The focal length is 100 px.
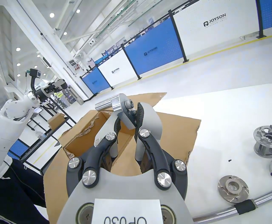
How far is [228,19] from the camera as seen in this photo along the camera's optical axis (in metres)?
1.614

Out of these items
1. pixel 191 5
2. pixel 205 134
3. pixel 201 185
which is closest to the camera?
pixel 201 185

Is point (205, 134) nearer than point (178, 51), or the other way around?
point (205, 134)

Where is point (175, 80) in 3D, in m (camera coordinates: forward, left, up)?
(2.045, -0.916, 0.584)

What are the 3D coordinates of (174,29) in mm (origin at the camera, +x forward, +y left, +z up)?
(2157, -1002, 1772)

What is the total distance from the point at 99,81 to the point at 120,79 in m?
1.034

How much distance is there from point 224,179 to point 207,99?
12.39 inches

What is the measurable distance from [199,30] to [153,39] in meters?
1.032

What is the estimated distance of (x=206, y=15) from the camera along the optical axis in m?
1.741

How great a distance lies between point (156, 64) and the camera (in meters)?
2.883

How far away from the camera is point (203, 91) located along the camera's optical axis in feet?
4.491

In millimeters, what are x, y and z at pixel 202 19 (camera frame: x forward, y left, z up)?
(1808, -1450, 1780)

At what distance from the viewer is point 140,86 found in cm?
287.1

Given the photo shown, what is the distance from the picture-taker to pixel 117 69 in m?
3.585

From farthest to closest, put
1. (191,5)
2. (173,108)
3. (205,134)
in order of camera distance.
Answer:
(191,5)
(173,108)
(205,134)

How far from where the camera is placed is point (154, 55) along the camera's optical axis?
273.5cm

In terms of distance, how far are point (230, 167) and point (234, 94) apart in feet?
0.948

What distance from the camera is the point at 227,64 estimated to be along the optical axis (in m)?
1.512

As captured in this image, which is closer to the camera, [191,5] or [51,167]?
[51,167]

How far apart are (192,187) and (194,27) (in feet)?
9.305

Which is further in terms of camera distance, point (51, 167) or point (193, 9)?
point (193, 9)

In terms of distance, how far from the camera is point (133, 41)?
2739 mm

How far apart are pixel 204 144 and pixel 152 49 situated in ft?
9.613
